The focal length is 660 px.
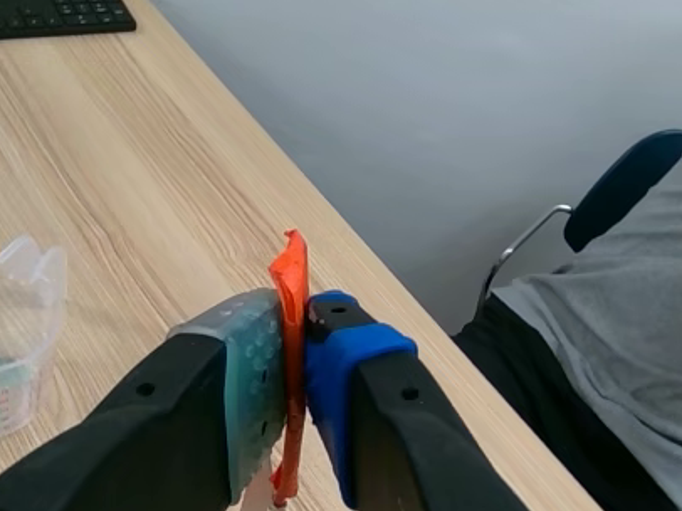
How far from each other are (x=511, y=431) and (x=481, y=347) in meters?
0.295

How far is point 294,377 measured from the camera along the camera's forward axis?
0.124 metres

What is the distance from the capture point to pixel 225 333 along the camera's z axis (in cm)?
10.2

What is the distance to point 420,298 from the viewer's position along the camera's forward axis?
1220mm

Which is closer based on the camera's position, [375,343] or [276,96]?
[375,343]

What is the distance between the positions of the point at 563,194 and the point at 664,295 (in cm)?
34.1

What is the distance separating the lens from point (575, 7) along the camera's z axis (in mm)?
837

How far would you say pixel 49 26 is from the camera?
72.0cm

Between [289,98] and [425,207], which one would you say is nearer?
[289,98]

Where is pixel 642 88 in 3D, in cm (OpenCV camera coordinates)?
(41.1, -22.7, 89.5)

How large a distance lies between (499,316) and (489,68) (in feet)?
1.108

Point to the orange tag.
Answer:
(291, 264)

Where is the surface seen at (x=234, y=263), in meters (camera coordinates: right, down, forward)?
(-0.093, 0.008, 0.583)

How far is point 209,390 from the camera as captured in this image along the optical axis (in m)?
0.094

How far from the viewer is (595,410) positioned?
0.731 meters

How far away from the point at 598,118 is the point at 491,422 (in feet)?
1.863

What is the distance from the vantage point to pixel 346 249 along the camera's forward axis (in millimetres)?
634

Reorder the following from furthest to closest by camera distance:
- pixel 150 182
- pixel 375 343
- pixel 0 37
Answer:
1. pixel 0 37
2. pixel 150 182
3. pixel 375 343
